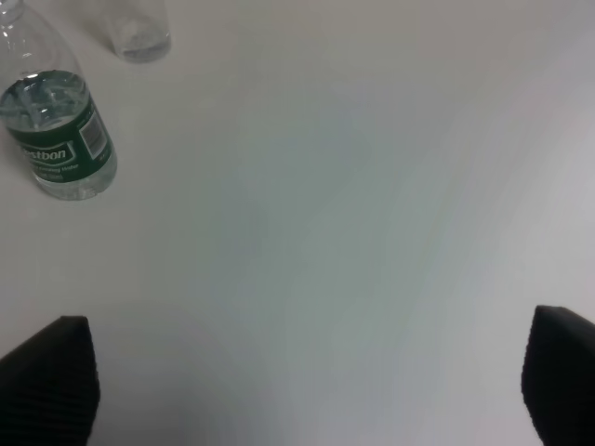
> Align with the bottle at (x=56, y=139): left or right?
Looks like left.
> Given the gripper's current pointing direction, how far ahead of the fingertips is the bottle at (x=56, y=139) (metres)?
0.265m along the approach axis.
